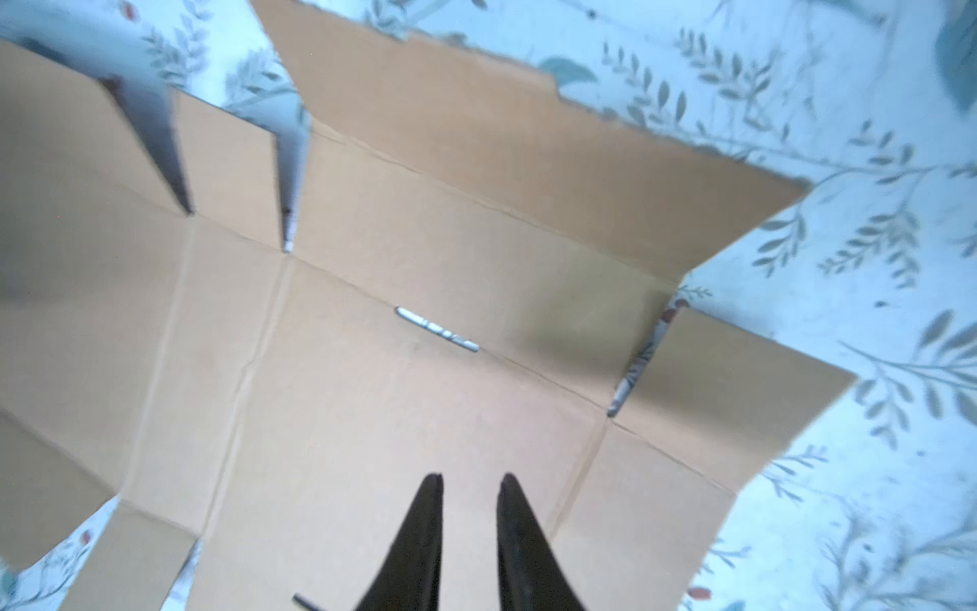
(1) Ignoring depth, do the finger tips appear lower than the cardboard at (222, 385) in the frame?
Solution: Yes.
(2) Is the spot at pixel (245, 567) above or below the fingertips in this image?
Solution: Below.
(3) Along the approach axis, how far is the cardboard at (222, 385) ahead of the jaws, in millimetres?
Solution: 72 millimetres.
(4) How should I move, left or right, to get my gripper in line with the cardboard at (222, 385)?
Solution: Left.
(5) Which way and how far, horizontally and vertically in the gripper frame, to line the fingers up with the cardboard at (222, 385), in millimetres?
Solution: 127 millimetres to the left / 24 millimetres down.
